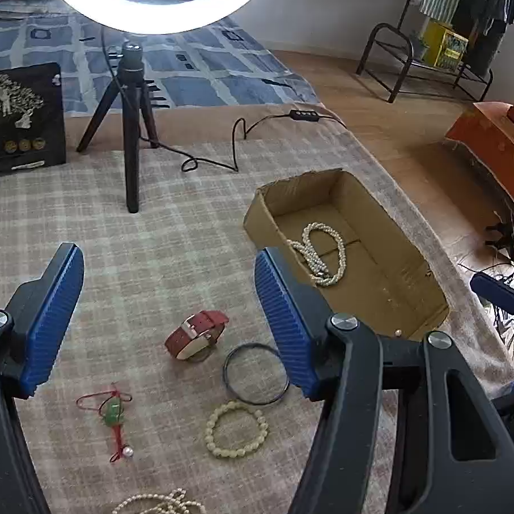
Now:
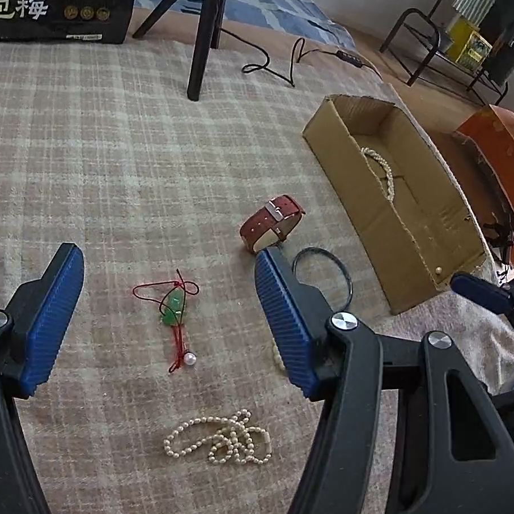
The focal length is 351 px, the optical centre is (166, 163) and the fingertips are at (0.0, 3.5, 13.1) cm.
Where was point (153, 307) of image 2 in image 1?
[95, 413]
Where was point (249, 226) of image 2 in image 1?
[170, 343]
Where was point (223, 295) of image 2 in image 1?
[156, 399]
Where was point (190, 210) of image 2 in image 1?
[125, 328]
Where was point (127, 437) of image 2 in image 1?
[83, 508]
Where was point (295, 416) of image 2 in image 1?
[231, 491]
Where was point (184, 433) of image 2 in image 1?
[129, 506]
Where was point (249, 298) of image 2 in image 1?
[181, 398]
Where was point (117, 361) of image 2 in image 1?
[70, 454]
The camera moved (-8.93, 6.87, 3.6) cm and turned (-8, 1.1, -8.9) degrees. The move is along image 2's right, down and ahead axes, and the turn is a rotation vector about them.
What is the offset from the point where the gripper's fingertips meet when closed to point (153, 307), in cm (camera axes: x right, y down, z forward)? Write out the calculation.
In image 1: (95, 413)
Lens distortion: too large to triangulate
Estimated depth ≈ 24.0 cm
Right of the camera ≈ -0.9 cm
Down from the camera ≈ 10.5 cm
Offset = (right, down, depth) − fingertips = (-0.9, 10.5, 24.0) − (0.0, 3.5, 13.1) = (-0.9, 7.0, 10.9) cm
If I closed now, would that point be between the fingertips? no
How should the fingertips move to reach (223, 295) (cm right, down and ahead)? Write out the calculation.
In image 1: (156, 399)
Lens distortion: too large to triangulate
Estimated depth ≈ 25.9 cm
Right of the camera ≈ 4.5 cm
Down from the camera ≈ 10.4 cm
Offset = (right, down, depth) − fingertips = (4.5, 10.4, 25.9) − (0.0, 3.5, 13.1) = (4.5, 6.9, 12.8) cm
If I closed now, would that point be between the fingertips? no
